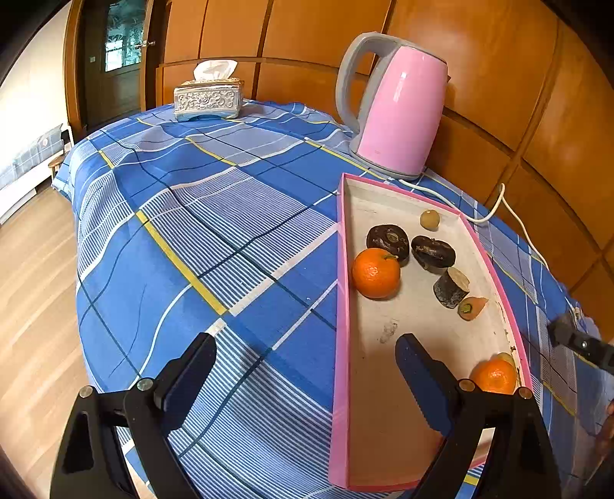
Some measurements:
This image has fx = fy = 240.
Input: How far off is the larger mandarin at [376, 272] from the silver tissue box at [208, 102]? Roughly is fine.
Output: 554 mm
Input: The small tan round fruit at [429, 219] is how far from the camera? Roughly is fine.
Output: 269 mm
Input: Is the spot at pixel [432, 240] farther from the camera than the silver tissue box at [208, 102]? Answer yes or no.
Output: no
